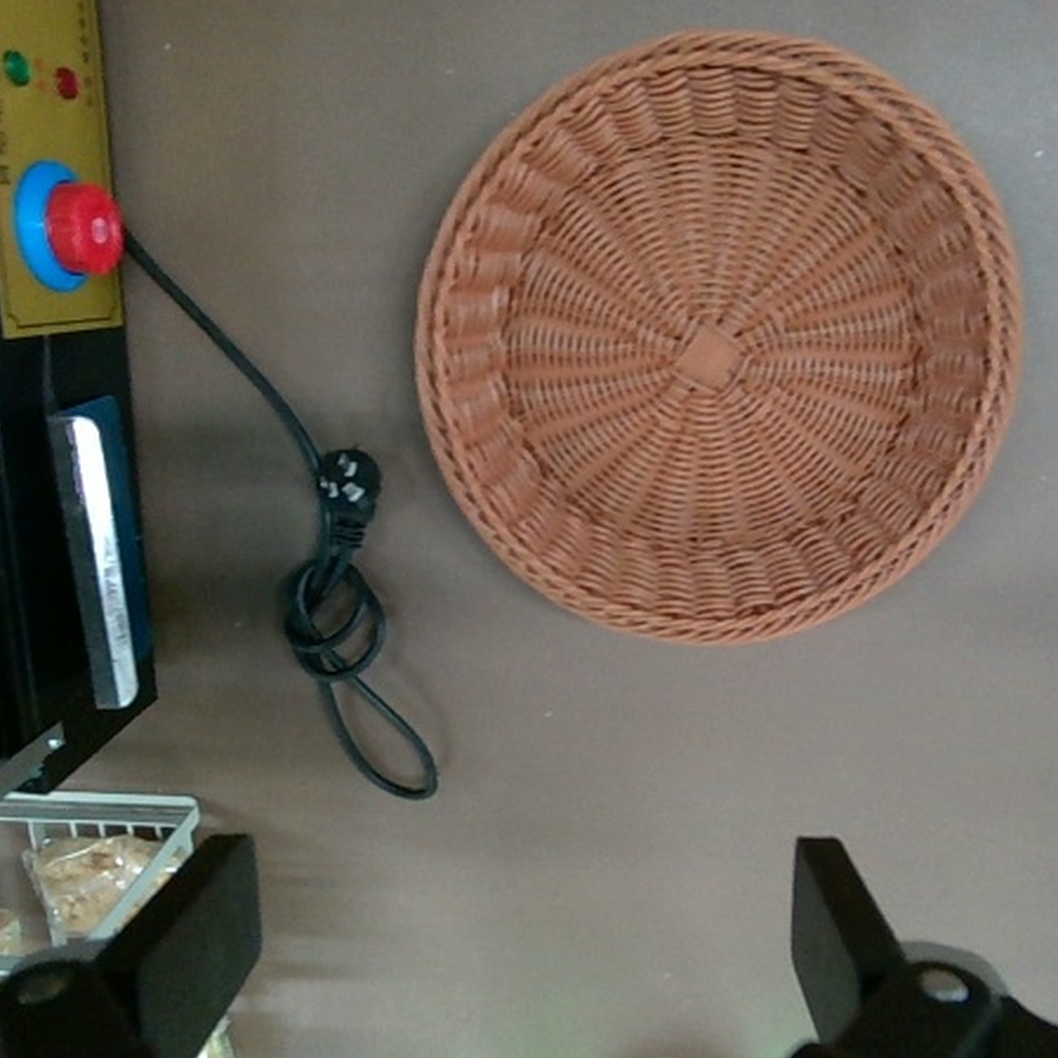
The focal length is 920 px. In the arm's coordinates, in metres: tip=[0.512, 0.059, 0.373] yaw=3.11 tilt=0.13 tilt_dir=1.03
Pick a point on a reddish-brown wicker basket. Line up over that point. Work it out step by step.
Reddish-brown wicker basket: at (722, 321)
Spot straight below the gripper: (615, 474)
Gap right in the image ≈ 0.057 m
Gap up in the image ≈ 0.082 m
Image right, in the arm's axes = (cos(yaw), sin(yaw)) = (cos(3.11), sin(3.11)) = (-1.000, 0.032)
Image up, in the arm's axes = (-sin(yaw), cos(yaw)) = (-0.032, -1.000)
Move = gap right * image right + gap up * image up = 0.057 * (-1.000, 0.032) + 0.082 * (-0.032, -1.000) = (-0.060, -0.080) m
Target = tip + move = (0.512, 0.059) + (-0.060, -0.080) = (0.452, -0.021) m
Length of the move = sqrt((-0.060)^2 + (-0.080)^2) = 0.100 m
Lined up to begin with (within 0.02 m)? 0.100 >= 0.02, so no
